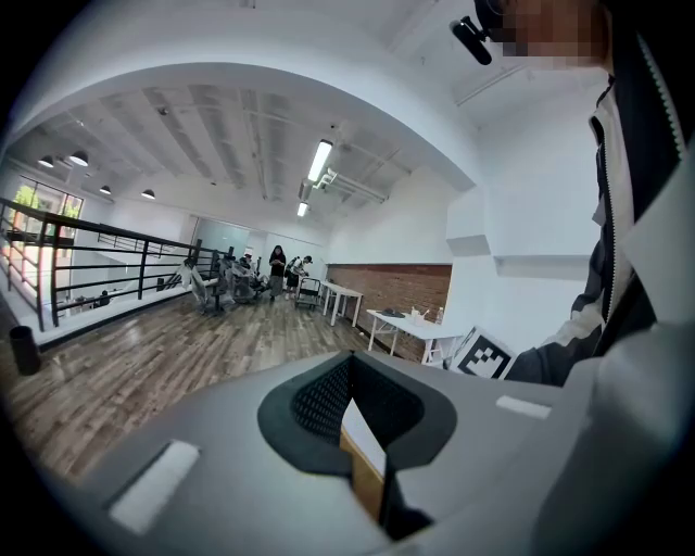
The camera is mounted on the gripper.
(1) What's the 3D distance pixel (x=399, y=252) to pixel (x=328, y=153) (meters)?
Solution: 1.894
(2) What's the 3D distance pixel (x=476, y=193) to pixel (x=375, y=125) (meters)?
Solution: 1.076
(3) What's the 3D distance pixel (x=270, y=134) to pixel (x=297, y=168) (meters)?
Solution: 1.143
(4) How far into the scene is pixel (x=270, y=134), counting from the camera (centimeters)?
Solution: 243.0
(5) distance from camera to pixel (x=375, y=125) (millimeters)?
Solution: 924
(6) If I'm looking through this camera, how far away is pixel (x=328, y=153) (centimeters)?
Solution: 217.2
